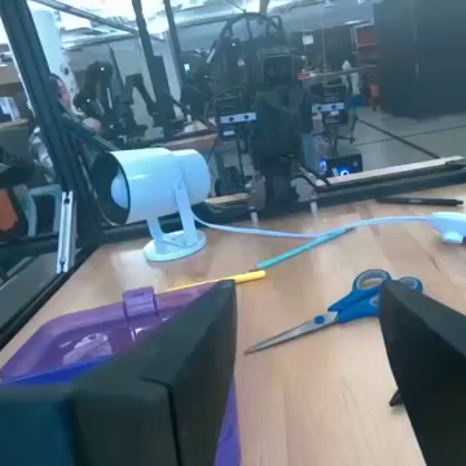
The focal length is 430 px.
From the camera's view, does the yellow pencil at (x=253, y=276) add to the count of things on the gripper's left side?
Answer: yes
In a 180-degree rotated copy of this photo, is the gripper to the left of the yellow pencil at (x=253, y=276)?
Answer: yes
